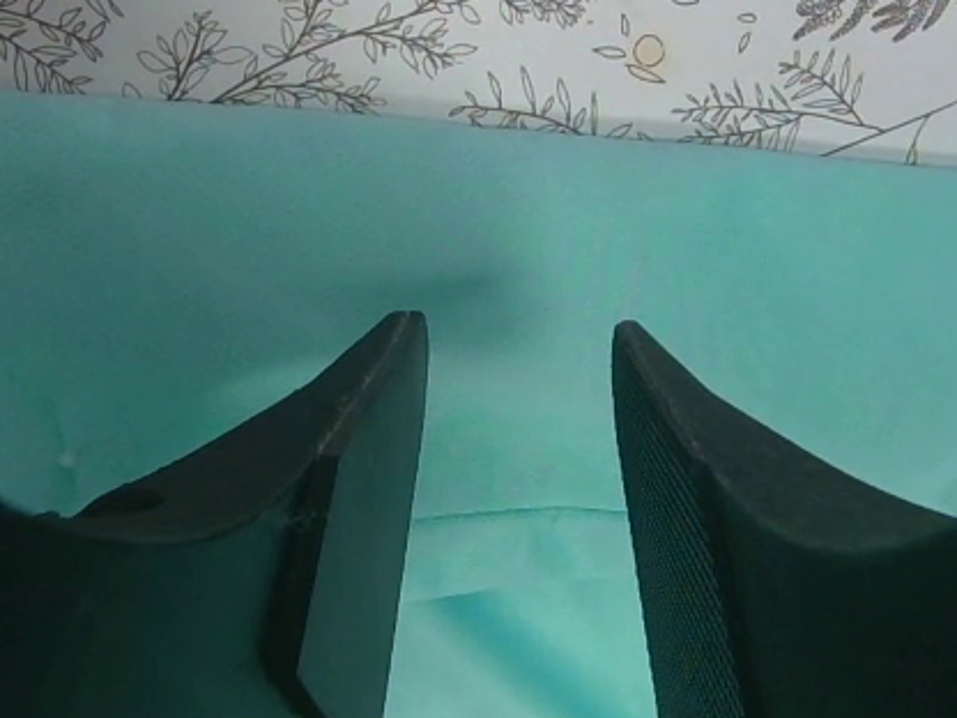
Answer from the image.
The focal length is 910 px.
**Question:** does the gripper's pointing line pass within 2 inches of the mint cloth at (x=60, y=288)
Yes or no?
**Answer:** no

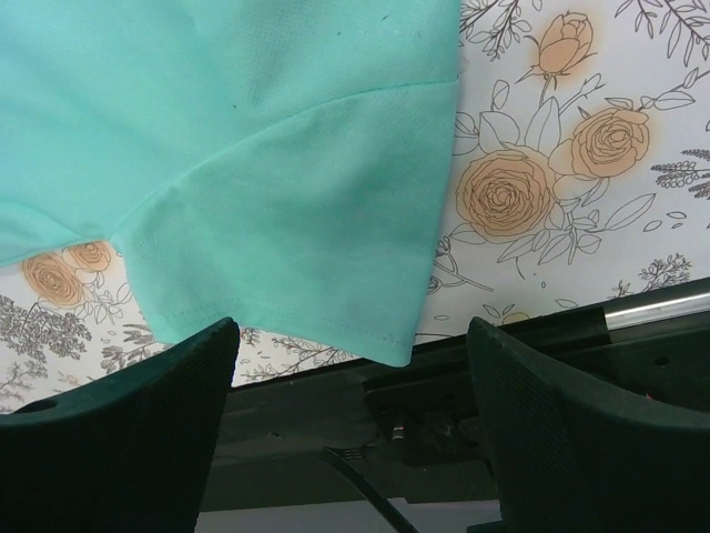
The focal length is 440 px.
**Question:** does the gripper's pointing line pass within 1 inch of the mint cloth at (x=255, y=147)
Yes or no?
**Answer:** no

